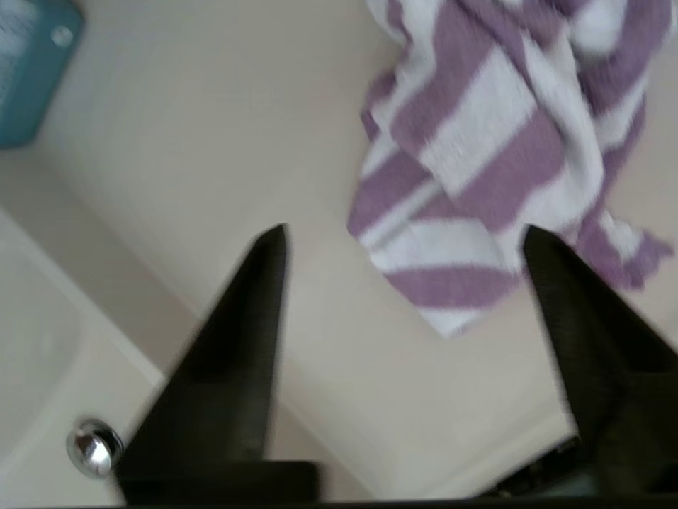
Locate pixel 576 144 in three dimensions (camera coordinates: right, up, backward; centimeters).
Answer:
(11.2, 5.2, -20.5)

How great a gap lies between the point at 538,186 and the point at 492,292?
64 millimetres

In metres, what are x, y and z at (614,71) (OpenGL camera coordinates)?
(0.129, 0.085, -0.201)

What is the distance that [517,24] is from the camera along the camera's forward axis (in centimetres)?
19.9

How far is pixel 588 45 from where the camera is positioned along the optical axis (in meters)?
0.204

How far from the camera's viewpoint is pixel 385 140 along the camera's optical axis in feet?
0.843

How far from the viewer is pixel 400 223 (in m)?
0.250

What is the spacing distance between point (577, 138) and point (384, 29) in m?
0.125

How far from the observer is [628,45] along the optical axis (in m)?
0.200

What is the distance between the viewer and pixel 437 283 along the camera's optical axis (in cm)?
25.4

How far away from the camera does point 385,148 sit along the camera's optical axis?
0.258 metres

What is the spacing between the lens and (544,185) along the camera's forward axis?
21.3 cm

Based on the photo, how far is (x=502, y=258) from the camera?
0.775 ft

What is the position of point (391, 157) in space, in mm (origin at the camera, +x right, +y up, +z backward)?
(30, 55, -256)
